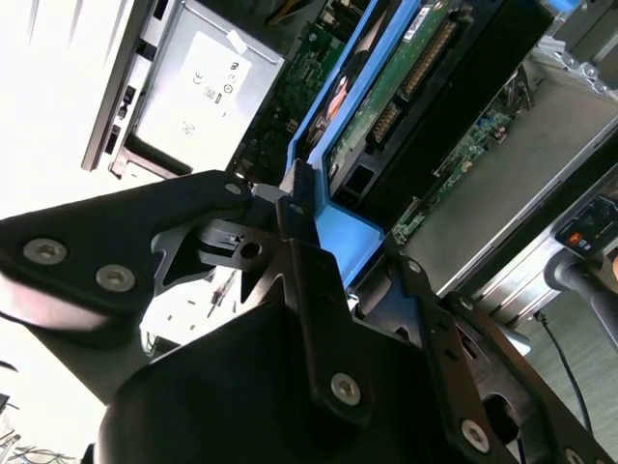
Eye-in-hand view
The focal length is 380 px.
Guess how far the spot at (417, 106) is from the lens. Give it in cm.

11.5 cm.

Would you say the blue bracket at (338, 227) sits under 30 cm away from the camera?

Yes.

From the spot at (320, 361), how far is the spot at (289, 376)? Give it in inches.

0.3 in.

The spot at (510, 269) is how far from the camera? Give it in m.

0.561 m.

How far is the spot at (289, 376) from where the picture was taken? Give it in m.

0.069 m.

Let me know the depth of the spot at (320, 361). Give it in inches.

2.6 in.

